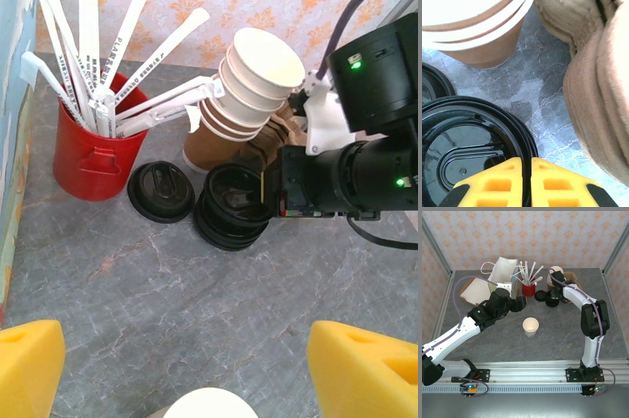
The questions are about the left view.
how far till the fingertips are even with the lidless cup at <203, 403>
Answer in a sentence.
Moving straight along its axis, the tool tip reaches the level of the lidless cup at <203, 403> after 8.5cm.

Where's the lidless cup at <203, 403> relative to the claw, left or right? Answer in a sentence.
In this image, the lidless cup at <203, 403> sits on the gripper's right.

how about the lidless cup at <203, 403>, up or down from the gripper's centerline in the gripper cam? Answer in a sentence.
In image space, the end effector points at the lidless cup at <203, 403> after moving down.

